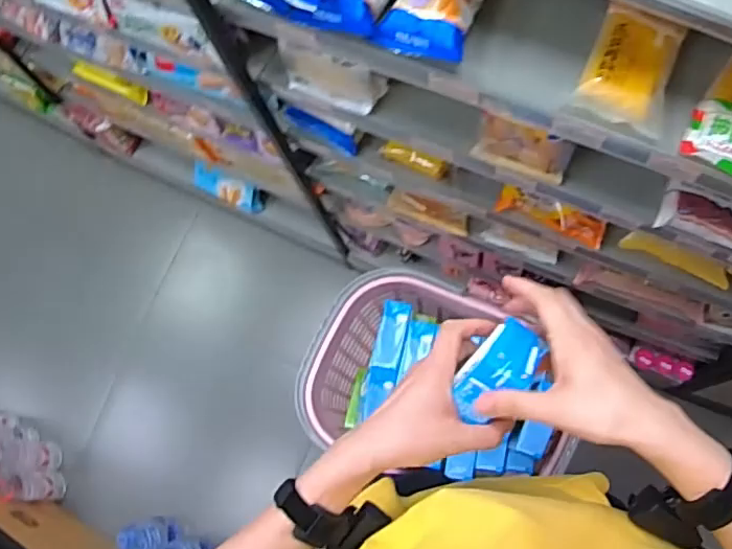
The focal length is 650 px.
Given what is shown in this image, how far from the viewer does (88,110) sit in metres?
1.63

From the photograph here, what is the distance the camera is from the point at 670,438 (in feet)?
1.40

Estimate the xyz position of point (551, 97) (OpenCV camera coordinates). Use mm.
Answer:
(192, -180, 629)

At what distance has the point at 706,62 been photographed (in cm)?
60.2

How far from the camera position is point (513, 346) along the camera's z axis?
1.675 feet

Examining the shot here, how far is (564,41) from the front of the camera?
64.5cm

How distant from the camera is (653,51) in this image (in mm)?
582

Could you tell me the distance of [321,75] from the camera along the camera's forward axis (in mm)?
837

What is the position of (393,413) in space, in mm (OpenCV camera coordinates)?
(21, 112, 510)

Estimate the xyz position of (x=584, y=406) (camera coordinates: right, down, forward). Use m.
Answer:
(0.156, 0.101, 0.447)

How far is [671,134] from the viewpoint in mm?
597

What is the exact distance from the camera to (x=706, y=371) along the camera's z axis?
133.9 cm

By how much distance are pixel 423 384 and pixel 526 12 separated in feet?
1.39
